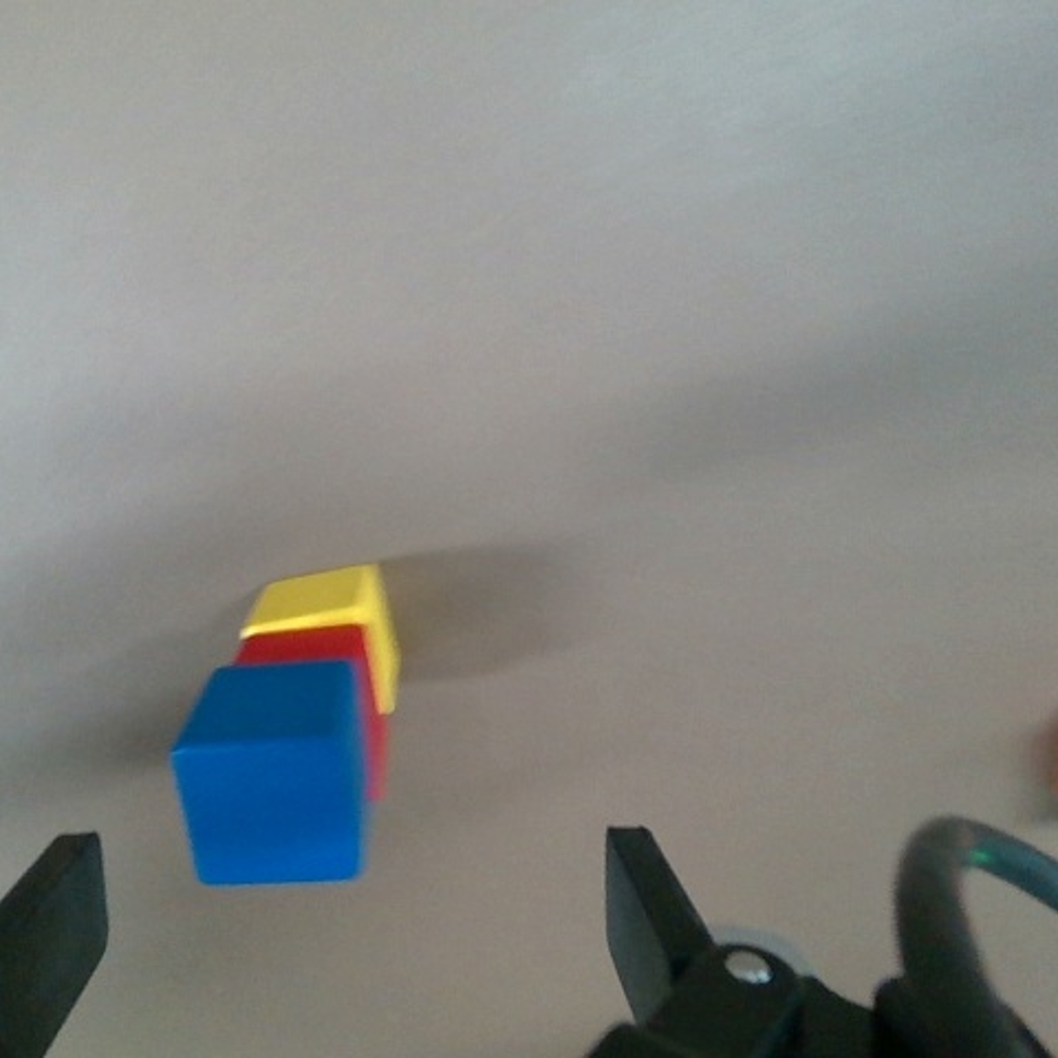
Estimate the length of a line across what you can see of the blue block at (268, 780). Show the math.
Real span ≈ 7.0 cm
Edges: (264, 666), (272, 881)
Apparent span = √((272 - 264)² + (881 - 666)²) = 215 px
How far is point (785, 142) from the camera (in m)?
0.32
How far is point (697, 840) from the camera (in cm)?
41.8
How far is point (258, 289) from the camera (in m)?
0.34
